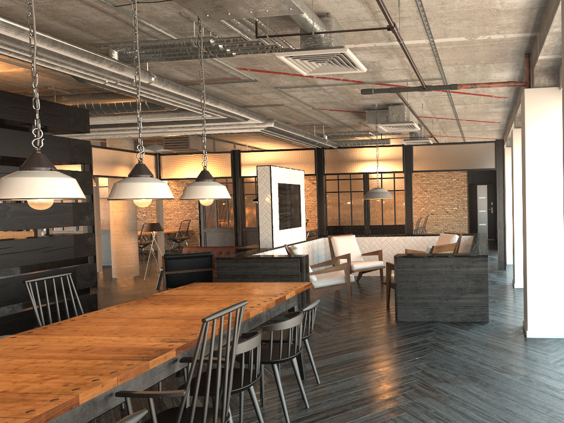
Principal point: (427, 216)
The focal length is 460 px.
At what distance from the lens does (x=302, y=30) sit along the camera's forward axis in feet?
12.6

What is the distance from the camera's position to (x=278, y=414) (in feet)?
10.8

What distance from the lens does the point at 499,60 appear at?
529 centimetres

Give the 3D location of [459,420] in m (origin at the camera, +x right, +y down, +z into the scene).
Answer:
(0.22, 1.40, 3.13)

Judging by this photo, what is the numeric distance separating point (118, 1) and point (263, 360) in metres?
2.97

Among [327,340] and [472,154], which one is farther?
[472,154]

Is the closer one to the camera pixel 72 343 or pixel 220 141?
pixel 72 343

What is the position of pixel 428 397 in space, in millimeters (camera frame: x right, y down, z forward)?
(11, 1388, 3499)

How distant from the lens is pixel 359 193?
11.1 meters

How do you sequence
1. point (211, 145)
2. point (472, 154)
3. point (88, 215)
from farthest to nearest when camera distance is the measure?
point (211, 145)
point (472, 154)
point (88, 215)

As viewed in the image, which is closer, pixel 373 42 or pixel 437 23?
pixel 437 23

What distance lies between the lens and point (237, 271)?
5.98 meters

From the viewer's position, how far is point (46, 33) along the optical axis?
11.0ft

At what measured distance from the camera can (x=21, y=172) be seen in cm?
210

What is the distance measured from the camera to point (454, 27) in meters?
4.23

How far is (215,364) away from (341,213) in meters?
7.01

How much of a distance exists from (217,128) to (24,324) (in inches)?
138

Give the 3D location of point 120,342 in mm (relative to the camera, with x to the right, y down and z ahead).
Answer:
(-1632, 675, 2440)

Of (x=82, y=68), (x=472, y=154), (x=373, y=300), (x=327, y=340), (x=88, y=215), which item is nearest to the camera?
(x=82, y=68)

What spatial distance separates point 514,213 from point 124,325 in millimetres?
5943

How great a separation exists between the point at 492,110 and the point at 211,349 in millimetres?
7069

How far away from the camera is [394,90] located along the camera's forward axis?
5181 millimetres

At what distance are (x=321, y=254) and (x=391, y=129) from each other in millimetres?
3132
